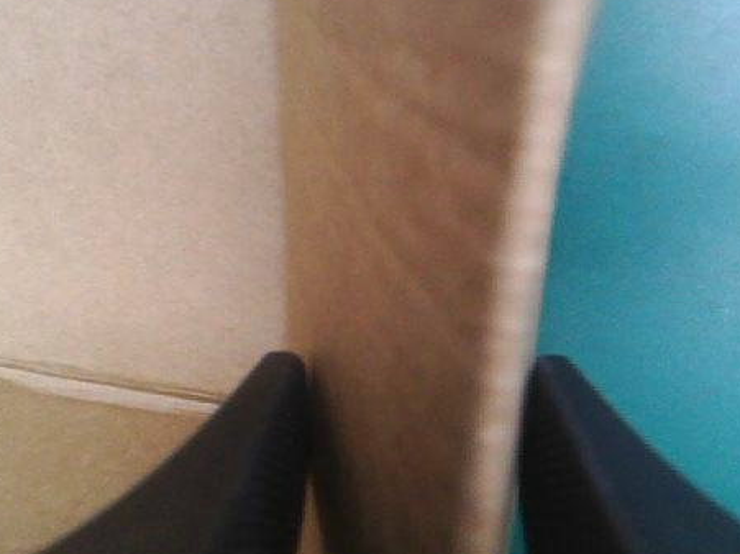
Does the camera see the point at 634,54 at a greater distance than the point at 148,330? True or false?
False
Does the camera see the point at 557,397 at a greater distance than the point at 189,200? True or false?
False
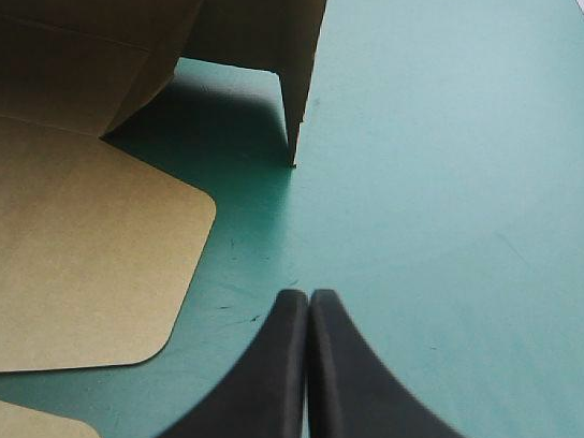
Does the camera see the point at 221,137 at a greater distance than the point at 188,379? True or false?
True
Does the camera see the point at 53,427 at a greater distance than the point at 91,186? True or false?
False
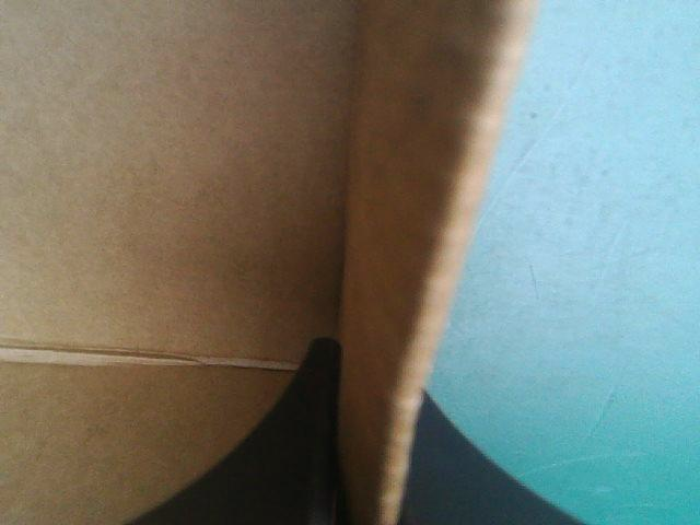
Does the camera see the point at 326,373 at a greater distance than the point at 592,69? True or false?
False
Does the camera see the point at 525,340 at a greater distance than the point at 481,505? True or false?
True
